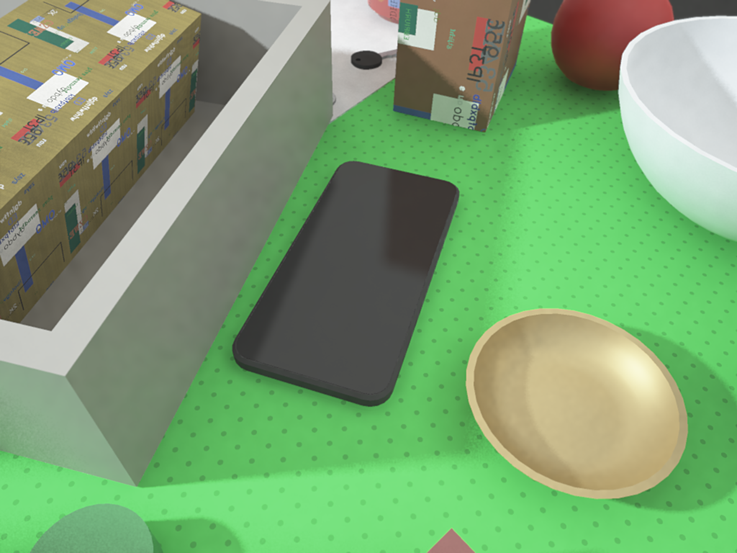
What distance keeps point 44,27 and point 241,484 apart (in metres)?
0.238

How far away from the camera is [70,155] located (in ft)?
0.825

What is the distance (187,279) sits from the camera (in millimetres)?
225

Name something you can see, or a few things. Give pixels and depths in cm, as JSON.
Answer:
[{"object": "bowl", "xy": [576, 403], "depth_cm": 24.4}]

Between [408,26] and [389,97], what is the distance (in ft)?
0.213

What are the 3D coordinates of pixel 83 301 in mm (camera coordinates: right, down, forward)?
(-88, 8, 181)

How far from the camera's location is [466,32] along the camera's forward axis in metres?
0.339

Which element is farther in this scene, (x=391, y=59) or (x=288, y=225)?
(x=391, y=59)

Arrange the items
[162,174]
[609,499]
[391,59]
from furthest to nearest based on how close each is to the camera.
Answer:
[391,59], [162,174], [609,499]

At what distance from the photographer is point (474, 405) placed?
226 millimetres

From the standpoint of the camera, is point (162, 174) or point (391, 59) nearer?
point (162, 174)

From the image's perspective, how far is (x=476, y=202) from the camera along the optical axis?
0.335m

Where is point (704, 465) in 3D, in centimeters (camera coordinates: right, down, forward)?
(13.2, 7.4, 23.1)

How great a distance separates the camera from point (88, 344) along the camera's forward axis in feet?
0.561

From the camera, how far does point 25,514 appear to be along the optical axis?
0.694 ft

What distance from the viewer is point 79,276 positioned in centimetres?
28.4

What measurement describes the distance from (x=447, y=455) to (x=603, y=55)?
0.286 metres

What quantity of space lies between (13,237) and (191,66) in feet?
0.530
